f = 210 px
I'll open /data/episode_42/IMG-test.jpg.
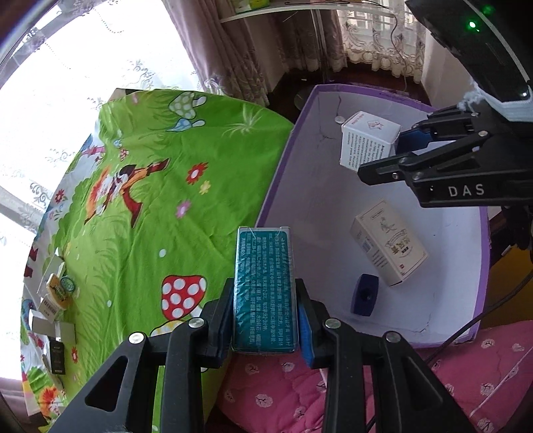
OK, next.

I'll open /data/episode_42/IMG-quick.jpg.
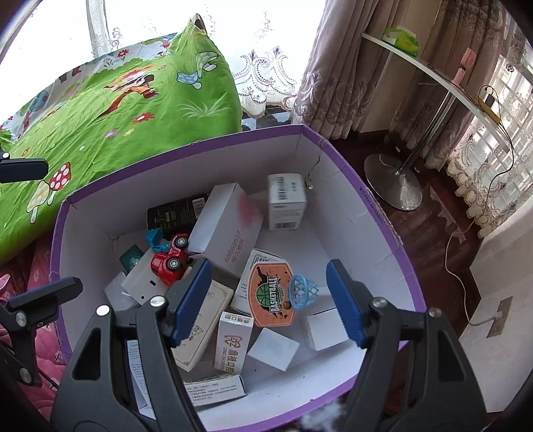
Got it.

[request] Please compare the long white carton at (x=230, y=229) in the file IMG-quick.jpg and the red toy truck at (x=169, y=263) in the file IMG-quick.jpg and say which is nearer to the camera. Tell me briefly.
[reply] Closer: the red toy truck
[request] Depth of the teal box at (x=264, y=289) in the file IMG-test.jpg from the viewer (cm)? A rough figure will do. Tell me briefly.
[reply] About 10 cm from the camera.
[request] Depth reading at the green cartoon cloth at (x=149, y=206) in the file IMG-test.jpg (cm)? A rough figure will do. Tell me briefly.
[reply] About 25 cm from the camera.
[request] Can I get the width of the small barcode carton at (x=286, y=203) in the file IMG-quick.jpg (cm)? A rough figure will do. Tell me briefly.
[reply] About 4 cm.
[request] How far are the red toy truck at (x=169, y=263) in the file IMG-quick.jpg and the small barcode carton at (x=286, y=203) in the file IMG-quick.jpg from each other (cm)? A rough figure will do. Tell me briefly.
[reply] It comes to 13 cm.
